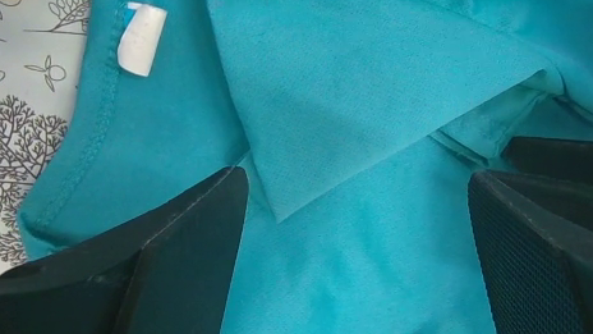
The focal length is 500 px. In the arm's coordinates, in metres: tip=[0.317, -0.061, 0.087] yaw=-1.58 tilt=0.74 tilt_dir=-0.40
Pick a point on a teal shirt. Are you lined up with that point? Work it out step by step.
Teal shirt: pixel (389, 8)
Going straight down, the gripper lands at: (314, 144)
Gap right in the picture ~ 0.032 m
Gap up in the picture ~ 0.051 m
Picture right, in the arm's axes = (cos(yaw), sin(yaw)) = (cos(-1.58), sin(-1.58)) = (-0.009, -1.000)
Picture up, in the arm's axes = (-sin(yaw), cos(yaw)) = (1.000, -0.009)
Move = gap right * picture right + gap up * picture up = 0.032 * (-0.009, -1.000) + 0.051 * (1.000, -0.009) = (0.051, -0.032) m
Target = tip + move = (0.317, -0.061) + (0.051, -0.032) = (0.368, -0.093) m
Length of the move = sqrt(0.051**2 + (-0.032)**2) = 0.060 m
Lined up (within 0.02 m)? 0.060 >= 0.02, so no
